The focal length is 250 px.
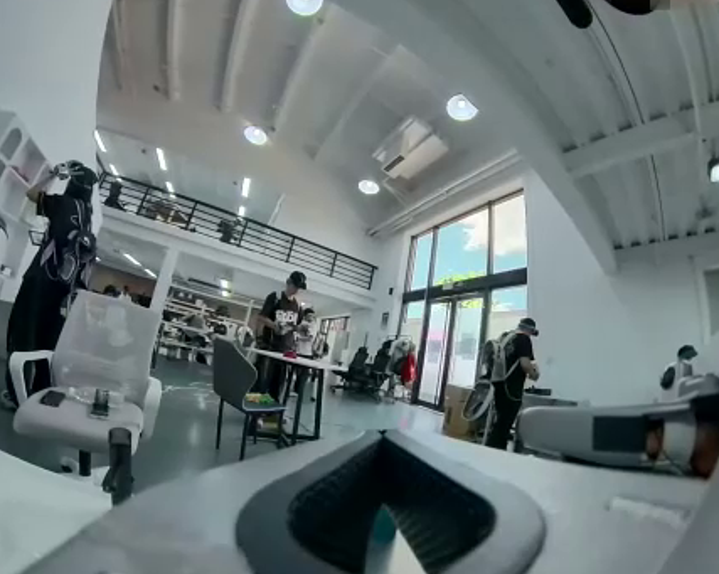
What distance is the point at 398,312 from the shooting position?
6034 mm

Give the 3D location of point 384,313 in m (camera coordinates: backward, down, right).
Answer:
(-6.307, 0.676, 0.631)

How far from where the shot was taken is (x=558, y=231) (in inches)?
121.12

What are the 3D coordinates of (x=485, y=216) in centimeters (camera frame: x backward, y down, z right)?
(-474.8, -146.5, 253.7)

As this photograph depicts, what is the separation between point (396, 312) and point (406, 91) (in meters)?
4.659

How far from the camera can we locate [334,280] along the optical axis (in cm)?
660.9

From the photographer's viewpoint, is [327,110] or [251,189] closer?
[327,110]

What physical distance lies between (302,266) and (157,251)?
11.148ft

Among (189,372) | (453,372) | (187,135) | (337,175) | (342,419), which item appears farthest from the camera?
(337,175)

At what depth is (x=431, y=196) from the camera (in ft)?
16.957

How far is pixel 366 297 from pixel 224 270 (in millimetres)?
3716

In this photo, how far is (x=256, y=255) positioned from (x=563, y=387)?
20.606 ft

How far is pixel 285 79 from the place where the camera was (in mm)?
4583

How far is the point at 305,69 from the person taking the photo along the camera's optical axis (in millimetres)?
4171

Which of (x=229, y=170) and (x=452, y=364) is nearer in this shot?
(x=452, y=364)

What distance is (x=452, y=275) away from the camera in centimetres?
513.0

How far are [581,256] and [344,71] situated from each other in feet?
16.867

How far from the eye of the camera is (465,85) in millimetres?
1124

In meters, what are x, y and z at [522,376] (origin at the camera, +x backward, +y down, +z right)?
(-2.061, 0.837, 1.545)

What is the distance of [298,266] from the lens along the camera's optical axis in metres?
6.290

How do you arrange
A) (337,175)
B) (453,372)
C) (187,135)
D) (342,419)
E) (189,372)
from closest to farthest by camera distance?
(342,419) < (189,372) < (453,372) < (187,135) < (337,175)

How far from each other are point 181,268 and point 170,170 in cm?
234.9

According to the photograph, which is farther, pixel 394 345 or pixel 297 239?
pixel 297 239
